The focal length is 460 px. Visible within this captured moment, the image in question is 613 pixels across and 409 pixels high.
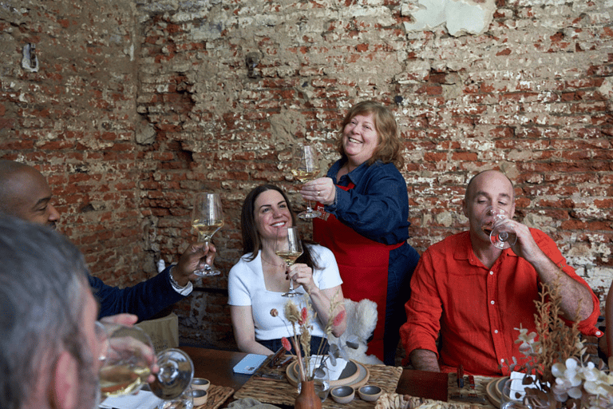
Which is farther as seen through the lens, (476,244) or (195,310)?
(195,310)

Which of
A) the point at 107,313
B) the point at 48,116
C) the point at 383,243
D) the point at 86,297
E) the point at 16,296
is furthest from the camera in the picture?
the point at 48,116

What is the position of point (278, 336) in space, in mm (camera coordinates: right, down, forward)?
(-141, 659, 2275)

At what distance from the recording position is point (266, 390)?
151cm

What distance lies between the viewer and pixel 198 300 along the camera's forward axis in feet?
12.3

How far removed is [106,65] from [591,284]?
3.71 m

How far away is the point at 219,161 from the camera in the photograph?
3.60 metres

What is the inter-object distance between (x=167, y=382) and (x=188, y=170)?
9.82 ft

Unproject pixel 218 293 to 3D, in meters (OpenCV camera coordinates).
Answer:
(-0.71, 0.72, 3.70)

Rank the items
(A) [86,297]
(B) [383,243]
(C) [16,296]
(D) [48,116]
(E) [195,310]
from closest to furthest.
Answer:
(C) [16,296] < (A) [86,297] < (B) [383,243] < (D) [48,116] < (E) [195,310]

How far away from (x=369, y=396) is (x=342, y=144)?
1.64 metres

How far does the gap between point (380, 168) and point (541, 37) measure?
1.36 meters

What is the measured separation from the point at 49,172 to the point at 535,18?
330cm

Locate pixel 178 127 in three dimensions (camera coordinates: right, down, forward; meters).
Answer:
(-1.05, -0.63, 3.73)

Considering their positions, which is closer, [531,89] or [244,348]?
[244,348]

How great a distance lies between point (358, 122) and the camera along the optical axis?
2621 millimetres

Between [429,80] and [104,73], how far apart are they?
2.42 meters

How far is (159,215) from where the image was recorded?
387 centimetres

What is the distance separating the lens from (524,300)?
204 centimetres

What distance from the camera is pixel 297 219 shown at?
337 cm

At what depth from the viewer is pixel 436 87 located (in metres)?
3.04

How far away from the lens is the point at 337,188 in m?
2.19

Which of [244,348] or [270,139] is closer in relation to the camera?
[244,348]
